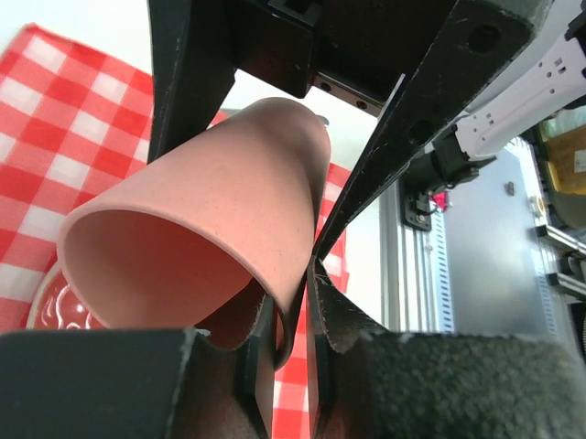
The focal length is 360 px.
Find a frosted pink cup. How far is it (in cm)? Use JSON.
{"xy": [216, 219], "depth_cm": 10.3}
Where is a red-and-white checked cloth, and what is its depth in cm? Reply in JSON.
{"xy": [76, 105], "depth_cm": 36.7}
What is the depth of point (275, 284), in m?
0.105
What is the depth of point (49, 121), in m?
0.349
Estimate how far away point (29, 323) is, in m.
0.279
